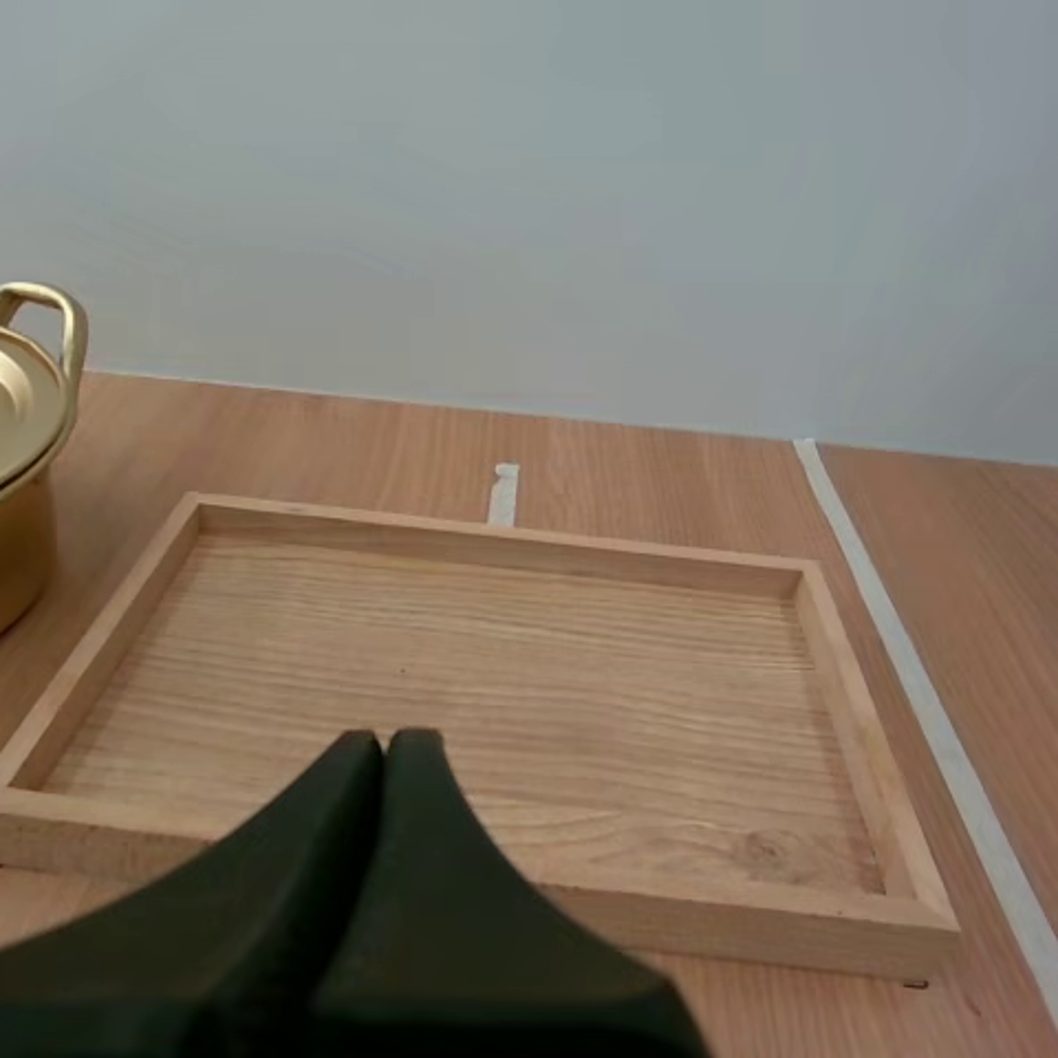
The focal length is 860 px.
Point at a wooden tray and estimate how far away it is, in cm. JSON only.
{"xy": [653, 710], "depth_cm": 29.0}
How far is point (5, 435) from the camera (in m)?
0.29
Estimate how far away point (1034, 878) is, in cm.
25.6
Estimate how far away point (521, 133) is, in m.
0.40
